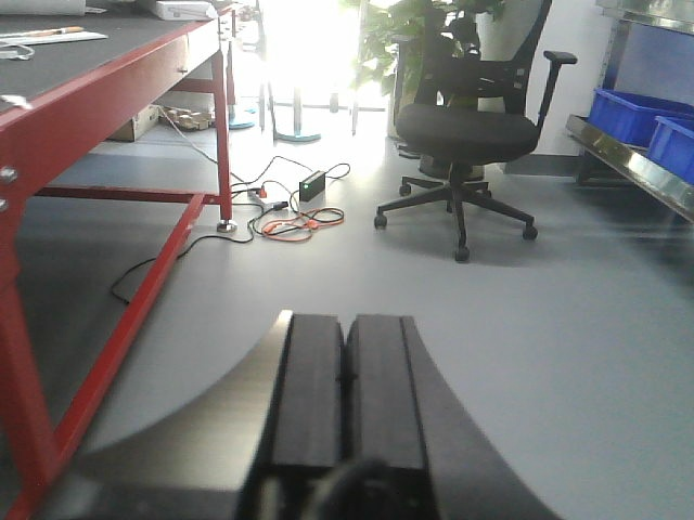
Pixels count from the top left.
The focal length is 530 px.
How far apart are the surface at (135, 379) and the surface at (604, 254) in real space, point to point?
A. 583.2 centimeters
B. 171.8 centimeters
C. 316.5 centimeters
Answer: B
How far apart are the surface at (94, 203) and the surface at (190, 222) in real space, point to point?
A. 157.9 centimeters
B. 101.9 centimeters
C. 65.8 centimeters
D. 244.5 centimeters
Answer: C
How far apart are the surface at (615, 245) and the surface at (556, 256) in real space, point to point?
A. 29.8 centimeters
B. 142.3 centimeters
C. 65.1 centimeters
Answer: A
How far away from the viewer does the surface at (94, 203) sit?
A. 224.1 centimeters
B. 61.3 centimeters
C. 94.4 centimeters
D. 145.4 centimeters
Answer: A
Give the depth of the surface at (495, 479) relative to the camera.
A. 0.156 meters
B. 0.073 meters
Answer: B
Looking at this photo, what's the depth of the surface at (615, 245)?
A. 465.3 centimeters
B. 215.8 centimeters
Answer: B
